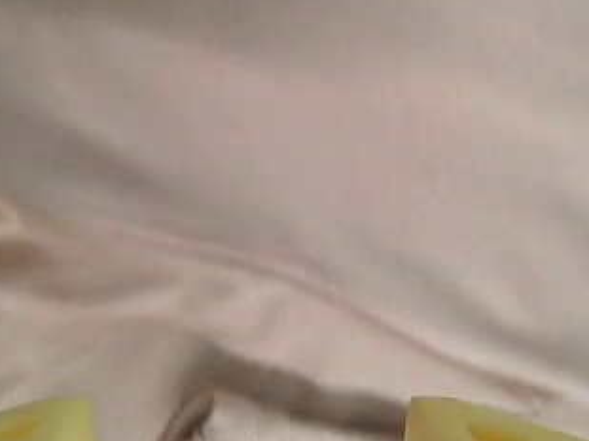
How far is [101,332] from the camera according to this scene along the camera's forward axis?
5.66 inches

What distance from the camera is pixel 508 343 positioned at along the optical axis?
0.196 meters

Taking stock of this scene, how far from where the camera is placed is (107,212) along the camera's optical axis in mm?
135

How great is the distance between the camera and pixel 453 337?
18.7 cm

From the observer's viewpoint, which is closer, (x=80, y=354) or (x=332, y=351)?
(x=80, y=354)

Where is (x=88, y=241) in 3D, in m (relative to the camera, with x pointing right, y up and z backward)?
(-0.038, -0.004, -0.136)

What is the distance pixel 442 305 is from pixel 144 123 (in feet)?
0.286

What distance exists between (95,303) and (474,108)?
90mm

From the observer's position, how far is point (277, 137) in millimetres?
145

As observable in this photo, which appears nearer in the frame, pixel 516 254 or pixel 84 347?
pixel 84 347

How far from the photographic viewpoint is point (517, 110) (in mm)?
170

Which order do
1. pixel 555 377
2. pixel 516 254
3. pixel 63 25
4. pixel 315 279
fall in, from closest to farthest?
pixel 63 25
pixel 315 279
pixel 516 254
pixel 555 377

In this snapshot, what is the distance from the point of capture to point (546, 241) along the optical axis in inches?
7.46

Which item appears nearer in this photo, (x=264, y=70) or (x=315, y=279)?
(x=264, y=70)

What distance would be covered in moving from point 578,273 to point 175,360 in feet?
0.356

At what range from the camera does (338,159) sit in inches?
6.04

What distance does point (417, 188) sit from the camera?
0.165 meters

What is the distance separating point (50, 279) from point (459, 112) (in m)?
0.092

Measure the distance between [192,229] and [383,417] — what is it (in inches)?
2.93

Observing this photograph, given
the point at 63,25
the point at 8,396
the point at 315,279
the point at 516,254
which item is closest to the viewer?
the point at 63,25

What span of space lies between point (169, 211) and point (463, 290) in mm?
78

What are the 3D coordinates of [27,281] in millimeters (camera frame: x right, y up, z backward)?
(-49, -11, -133)

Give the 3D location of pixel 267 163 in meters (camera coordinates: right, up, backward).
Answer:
(-0.005, 0.011, -0.147)
